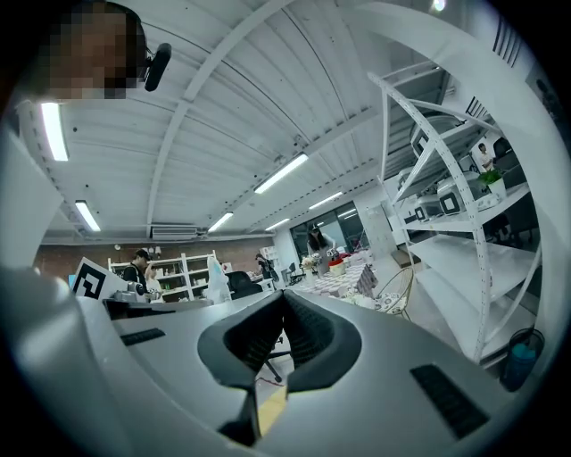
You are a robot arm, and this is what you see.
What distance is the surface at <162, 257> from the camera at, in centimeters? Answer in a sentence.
The camera sees the surface at <162, 257> at a depth of 318.6 centimeters.
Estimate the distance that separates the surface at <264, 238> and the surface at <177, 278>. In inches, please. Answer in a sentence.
Between the surface at <264, 238> and the surface at <177, 278>, the distance is 144.0 inches.
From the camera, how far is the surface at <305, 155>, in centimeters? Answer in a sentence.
The depth of the surface at <305, 155> is 195.3 centimeters.
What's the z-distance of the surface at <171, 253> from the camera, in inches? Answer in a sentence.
Relative to the camera, the surface at <171, 253> sits at a depth of 135.5 inches.
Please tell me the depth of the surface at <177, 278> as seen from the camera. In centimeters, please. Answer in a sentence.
The camera sees the surface at <177, 278> at a depth of 333.0 centimeters.
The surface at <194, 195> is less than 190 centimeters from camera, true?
no
